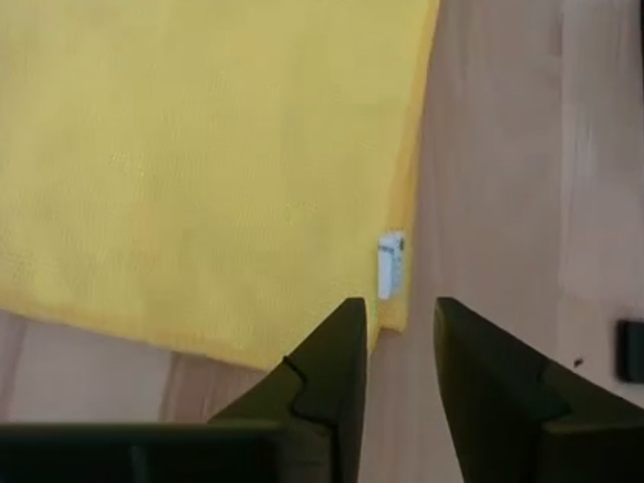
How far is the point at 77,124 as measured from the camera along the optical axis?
16.3cm

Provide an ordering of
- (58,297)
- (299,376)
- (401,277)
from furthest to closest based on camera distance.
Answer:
1. (401,277)
2. (58,297)
3. (299,376)

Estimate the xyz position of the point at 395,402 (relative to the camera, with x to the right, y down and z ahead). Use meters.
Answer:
(0.025, 0.055, 0.169)

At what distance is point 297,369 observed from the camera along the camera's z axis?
0.07 meters

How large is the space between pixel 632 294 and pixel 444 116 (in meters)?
0.11

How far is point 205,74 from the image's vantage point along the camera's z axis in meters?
0.17

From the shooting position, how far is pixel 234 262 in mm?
164

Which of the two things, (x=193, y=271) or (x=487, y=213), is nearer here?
(x=193, y=271)

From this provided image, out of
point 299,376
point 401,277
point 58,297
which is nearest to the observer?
point 299,376

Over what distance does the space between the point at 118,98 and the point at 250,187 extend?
52mm

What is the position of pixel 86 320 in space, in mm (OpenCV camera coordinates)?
(-71, 24, 155)

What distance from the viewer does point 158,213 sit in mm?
163

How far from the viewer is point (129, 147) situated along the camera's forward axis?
6.49 inches

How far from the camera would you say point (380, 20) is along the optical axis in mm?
194

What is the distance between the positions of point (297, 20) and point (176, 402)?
142 mm

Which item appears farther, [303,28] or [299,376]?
[303,28]

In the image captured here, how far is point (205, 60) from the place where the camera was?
0.18 m

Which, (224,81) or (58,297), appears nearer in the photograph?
(58,297)

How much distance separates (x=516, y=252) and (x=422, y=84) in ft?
0.25

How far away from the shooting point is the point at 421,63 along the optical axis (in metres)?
0.19

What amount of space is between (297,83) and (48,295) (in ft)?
0.35

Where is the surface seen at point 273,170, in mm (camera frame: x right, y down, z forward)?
(-17, -25, 172)

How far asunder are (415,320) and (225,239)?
0.235ft
